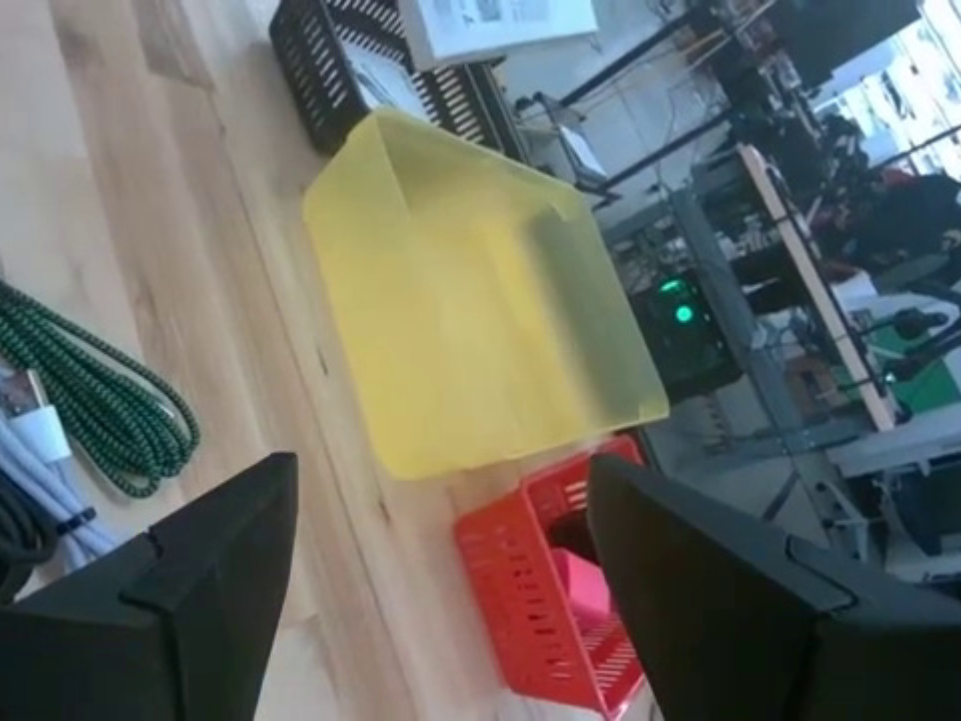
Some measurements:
Question: The yellow bin seen at 499,361 is the target. Does the red basket seen at 567,663 need to go farther from the camera or closer to it to reach it? Select one.
A) farther
B) closer
Answer: A

Question: In the picture, do the jaws of the gripper sit to the left or to the right of the yellow bin seen at 499,361?
A) left
B) right
Answer: A

Question: quick one: in the image, would the red basket seen at 567,663 go down or up to get to the yellow bin seen at 499,361?
A) down
B) up
Answer: B

Question: To back the gripper away from the red basket seen at 567,663 along the image's horizontal axis, should it move left or right?
A) right
B) left
Answer: B

